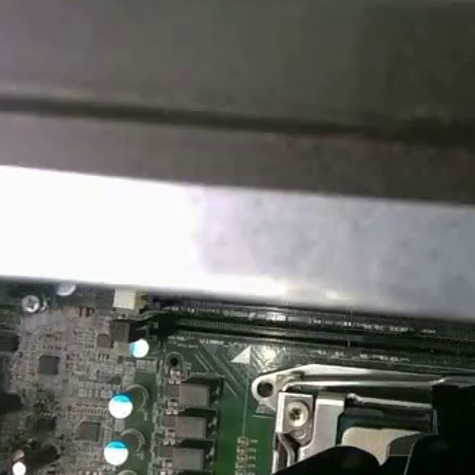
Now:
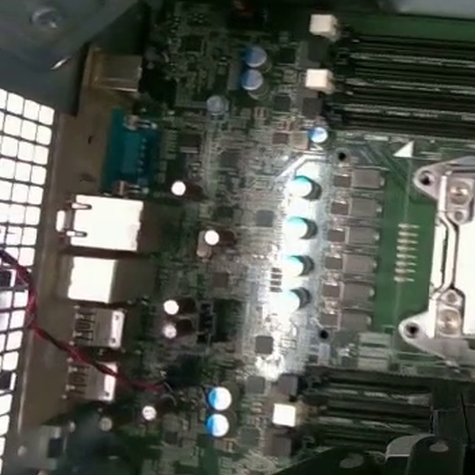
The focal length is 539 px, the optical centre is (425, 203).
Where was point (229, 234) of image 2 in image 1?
[51, 449]
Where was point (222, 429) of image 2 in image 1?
out of view
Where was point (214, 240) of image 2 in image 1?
[21, 472]
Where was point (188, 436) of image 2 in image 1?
out of view
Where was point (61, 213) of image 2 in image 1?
out of view
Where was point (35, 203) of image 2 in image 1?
out of view
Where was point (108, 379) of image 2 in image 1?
out of view
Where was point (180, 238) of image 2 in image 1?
out of view
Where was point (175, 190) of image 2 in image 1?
out of view
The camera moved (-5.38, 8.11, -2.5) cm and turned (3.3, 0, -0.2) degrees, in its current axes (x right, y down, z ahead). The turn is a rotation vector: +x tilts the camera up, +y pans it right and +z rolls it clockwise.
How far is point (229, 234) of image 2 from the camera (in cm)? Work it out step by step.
In image 1: (51, 449)
Lens distortion: too large to triangulate
Depth ≈ 19.6 cm
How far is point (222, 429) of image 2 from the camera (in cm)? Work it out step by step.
In image 1: out of view, so can't triangulate
Depth ≈ 18.5 cm
